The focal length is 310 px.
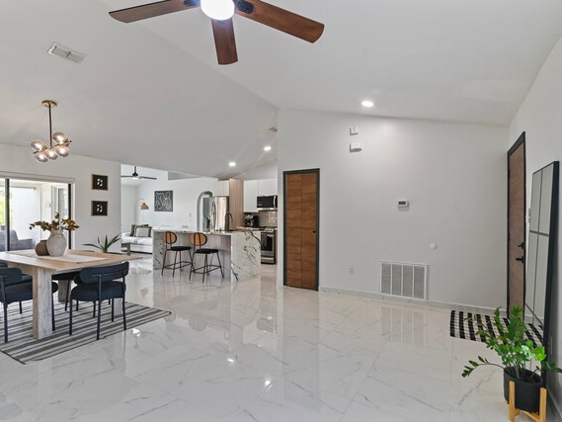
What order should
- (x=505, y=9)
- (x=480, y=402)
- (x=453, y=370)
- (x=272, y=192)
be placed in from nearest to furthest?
(x=505, y=9) < (x=480, y=402) < (x=453, y=370) < (x=272, y=192)

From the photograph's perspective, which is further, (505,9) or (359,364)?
(359,364)

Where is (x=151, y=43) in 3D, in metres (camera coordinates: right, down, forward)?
(-1.52, -1.97, 3.79)

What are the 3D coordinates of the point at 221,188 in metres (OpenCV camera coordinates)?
(-1.82, -0.70, 9.86)

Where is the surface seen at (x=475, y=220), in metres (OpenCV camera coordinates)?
(2.66, 0.13, 4.19)

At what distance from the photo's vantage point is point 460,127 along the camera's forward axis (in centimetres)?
425

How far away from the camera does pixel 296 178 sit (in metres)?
5.78

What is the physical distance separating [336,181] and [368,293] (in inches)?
75.2

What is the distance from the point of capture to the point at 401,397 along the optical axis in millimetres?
2301

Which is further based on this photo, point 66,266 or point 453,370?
point 66,266

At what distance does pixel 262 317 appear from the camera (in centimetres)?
414

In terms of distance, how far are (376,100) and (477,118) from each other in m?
1.26

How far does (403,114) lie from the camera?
4.43 metres

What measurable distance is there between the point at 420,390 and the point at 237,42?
11.7ft

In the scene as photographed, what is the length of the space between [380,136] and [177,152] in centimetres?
483

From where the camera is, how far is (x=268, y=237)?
867 centimetres

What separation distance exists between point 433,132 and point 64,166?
22.6ft

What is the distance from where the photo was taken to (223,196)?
9.69 m

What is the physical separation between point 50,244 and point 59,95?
81.0 inches

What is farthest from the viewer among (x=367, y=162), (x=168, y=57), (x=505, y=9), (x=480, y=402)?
(x=367, y=162)

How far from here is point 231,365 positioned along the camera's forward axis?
9.24 ft

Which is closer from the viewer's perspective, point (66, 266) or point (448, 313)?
point (66, 266)

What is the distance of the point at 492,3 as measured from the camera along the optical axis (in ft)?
5.90
